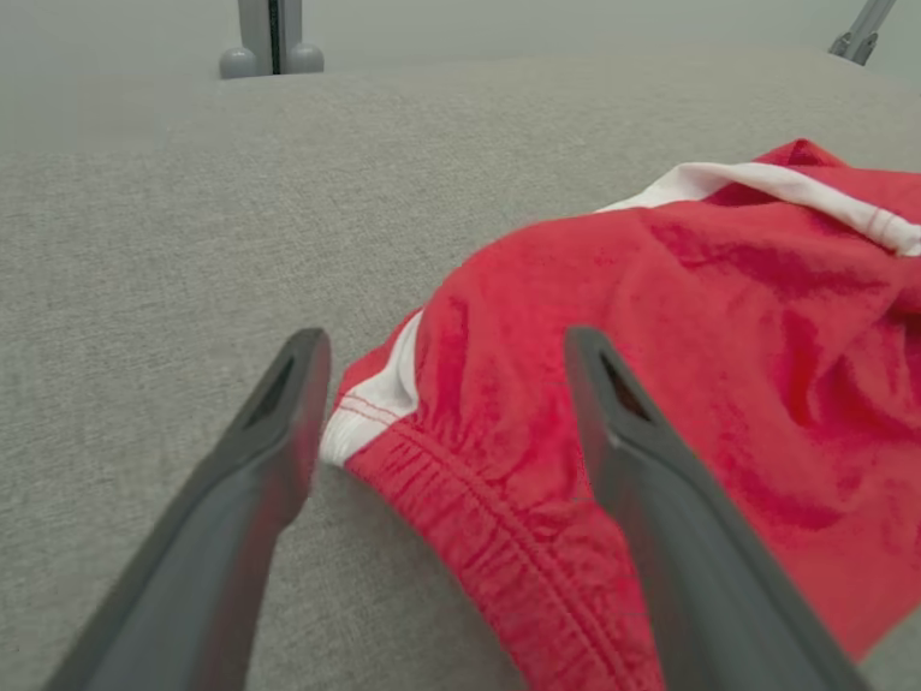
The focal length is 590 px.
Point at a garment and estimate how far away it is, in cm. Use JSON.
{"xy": [774, 308], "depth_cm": 19.5}
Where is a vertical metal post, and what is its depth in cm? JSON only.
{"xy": [871, 13], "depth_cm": 99.2}
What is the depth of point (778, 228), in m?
0.203
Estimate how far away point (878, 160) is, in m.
0.375
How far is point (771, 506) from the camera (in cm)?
15.4
